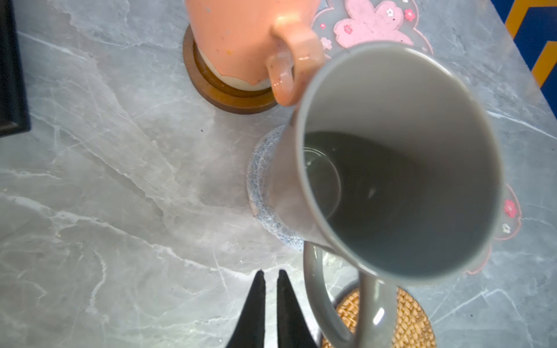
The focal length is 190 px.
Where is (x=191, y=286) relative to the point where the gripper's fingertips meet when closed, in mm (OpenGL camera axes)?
(-63, -36, -61)

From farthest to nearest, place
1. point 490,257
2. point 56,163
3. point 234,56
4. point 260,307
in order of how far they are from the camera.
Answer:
point 490,257 → point 56,163 → point 234,56 → point 260,307

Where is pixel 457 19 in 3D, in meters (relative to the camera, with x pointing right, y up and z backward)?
(0.245, 0.186, -0.257)

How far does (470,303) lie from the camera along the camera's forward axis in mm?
191

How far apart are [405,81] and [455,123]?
0.026 meters

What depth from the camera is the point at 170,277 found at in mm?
154

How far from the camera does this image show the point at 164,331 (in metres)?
0.148

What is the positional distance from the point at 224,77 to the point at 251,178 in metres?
0.081

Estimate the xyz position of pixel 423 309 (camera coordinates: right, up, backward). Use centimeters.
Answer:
(14.3, -12.2, -18.2)

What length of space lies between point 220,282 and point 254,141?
11.7cm

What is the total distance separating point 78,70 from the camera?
0.558 feet

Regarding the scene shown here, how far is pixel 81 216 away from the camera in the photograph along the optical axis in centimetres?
15.2

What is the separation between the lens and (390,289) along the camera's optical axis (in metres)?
0.067

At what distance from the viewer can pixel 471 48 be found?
252 mm

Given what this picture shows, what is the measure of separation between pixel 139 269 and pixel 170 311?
0.039m

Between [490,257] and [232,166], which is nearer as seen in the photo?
[232,166]

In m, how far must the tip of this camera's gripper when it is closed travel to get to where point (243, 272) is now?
0.078

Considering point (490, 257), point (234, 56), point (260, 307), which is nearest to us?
point (260, 307)

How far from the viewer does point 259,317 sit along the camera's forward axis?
2.58 inches

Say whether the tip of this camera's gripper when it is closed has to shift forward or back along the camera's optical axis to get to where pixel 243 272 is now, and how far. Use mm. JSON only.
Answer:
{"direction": "forward", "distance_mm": 69}

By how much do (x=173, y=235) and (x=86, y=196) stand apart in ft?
0.239

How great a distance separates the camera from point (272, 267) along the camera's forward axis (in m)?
0.167

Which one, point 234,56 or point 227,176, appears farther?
point 227,176

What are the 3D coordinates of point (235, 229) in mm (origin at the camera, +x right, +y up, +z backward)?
(-31, -47, -168)

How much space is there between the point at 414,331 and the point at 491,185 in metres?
0.169

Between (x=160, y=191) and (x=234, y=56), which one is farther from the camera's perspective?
(x=160, y=191)

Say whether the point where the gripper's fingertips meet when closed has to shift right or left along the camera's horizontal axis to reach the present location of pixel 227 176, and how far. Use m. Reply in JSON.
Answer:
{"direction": "left", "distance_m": 0.039}
